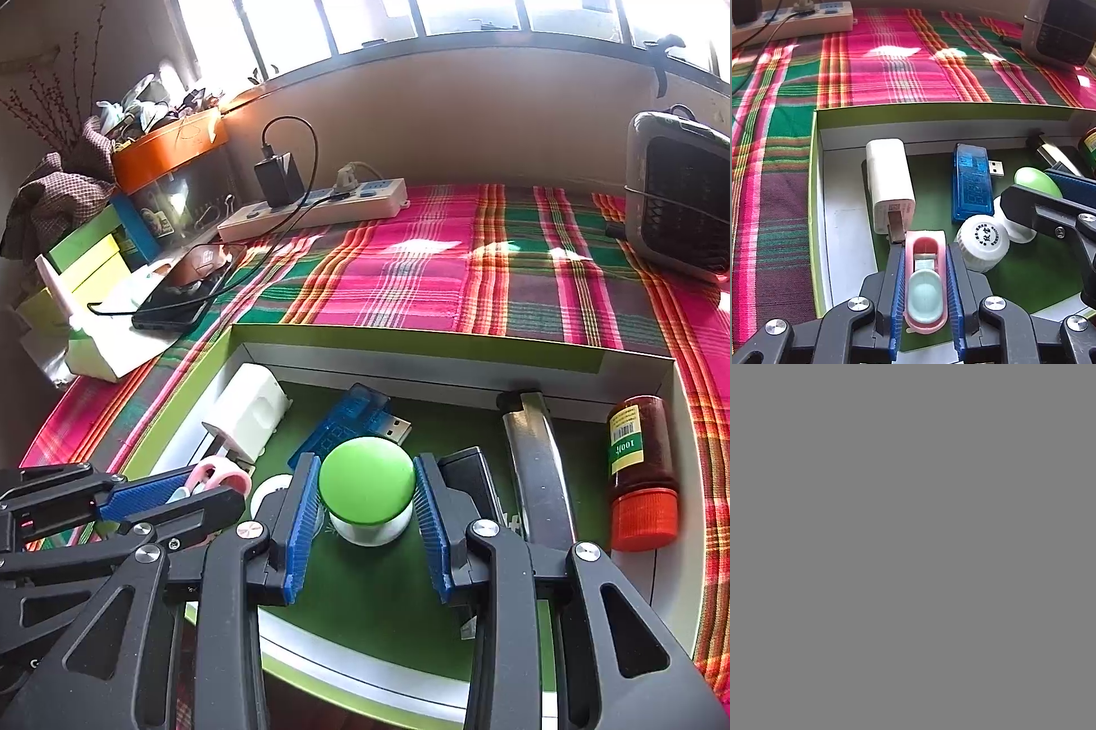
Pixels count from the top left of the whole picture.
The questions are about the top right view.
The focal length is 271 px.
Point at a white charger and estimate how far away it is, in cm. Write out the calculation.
Position in the image: (889, 186)
Edges: (869, 194), (912, 187)
Span in pixels = √((912 - 869)² + (194 - 187)²) = 44 px
True span ≈ 2.0 cm
Distance from the camera = focal length · true span / span in pixels = 271 · 2.0 / 44 = 12.3 cm
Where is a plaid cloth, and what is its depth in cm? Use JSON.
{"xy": [747, 213], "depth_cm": 13.8}
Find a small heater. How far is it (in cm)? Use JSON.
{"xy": [1062, 20], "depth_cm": 28.4}
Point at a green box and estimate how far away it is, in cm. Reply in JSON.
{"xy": [945, 112], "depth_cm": 17.4}
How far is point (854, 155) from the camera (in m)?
0.17
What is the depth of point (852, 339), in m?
0.07
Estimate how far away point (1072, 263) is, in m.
0.15
